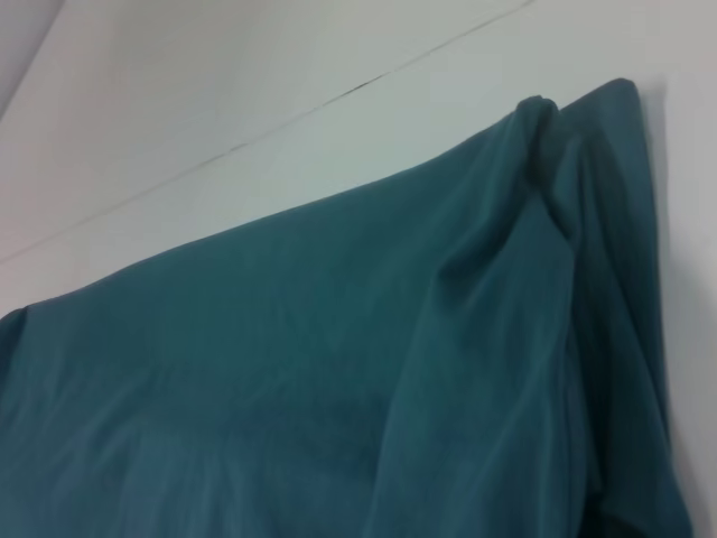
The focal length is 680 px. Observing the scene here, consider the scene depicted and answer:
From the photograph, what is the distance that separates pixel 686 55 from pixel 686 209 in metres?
0.076

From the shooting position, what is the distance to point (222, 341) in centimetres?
37.9

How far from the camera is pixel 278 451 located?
11.87 inches

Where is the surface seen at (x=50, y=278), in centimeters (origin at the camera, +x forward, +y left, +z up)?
(57.8, 26.4, -0.5)

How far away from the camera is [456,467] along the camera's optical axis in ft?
0.782

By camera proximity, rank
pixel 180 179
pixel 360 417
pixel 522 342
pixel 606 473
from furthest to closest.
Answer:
1. pixel 180 179
2. pixel 360 417
3. pixel 522 342
4. pixel 606 473

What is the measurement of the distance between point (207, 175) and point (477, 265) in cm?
27.7

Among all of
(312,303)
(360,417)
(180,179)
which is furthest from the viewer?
(180,179)

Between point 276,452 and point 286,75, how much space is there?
29.7 cm

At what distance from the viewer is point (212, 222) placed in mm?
455

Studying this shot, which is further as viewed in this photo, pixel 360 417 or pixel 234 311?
pixel 234 311

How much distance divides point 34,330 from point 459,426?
0.413 meters

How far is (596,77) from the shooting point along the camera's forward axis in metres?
0.305

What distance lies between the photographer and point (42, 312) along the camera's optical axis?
0.542m

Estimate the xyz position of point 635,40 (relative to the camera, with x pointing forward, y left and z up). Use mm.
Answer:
(302, -120, 102)

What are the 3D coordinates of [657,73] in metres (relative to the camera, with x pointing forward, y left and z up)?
(0.286, -0.122, 0.083)

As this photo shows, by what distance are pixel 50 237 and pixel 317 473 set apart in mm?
453

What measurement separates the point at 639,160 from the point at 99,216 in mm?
459

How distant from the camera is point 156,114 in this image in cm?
61.7

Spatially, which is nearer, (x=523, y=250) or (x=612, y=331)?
(x=612, y=331)

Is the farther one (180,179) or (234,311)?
(180,179)

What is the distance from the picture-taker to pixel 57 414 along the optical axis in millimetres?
445

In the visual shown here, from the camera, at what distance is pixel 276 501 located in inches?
11.22
